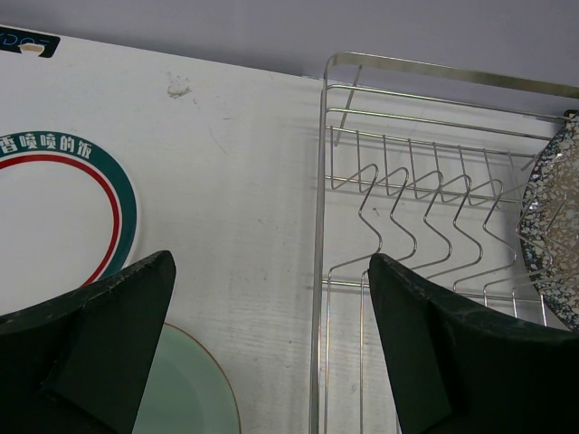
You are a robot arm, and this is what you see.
1. The gripper stays where it is. In which sideways direction in the picture should the speckled grey plate at x=554, y=181 be moved to line up with it?
left
2. To reach the rack at x=422, y=175, which way would the speckled grey plate at x=554, y=181 need to slide across the image, right or left?
left
3. Along the gripper's pointing axis, does a displacement of 14 centimeters bring the fingertips beyond the plane level with the speckled grey plate at x=554, y=181? (Y/N)
N.
